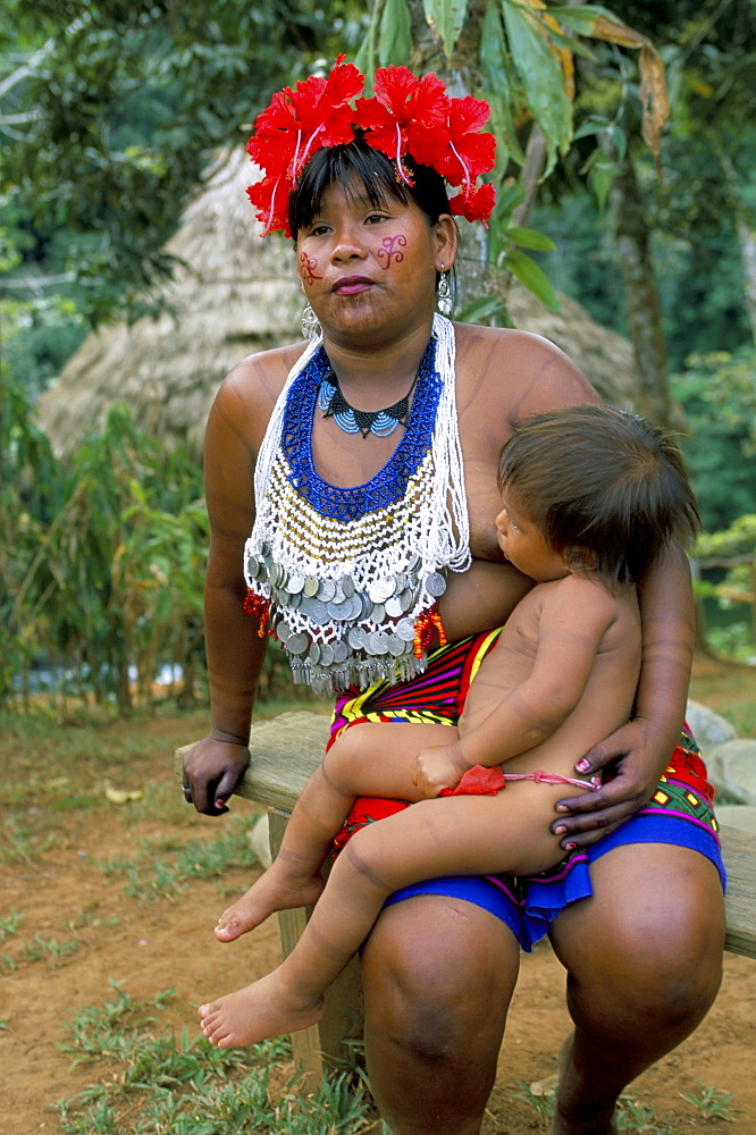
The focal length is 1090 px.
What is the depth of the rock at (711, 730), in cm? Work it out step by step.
Edge pixels: (689, 699), (714, 747)
Physical size ≈ 22.3 cm
Size in pixels = √((714 − 689)² + (747 − 699)²) = 54 px
Distance = focal length × physical size ÷ size in pixels = 1090 × 22.3 ÷ 54 = 450.1 cm
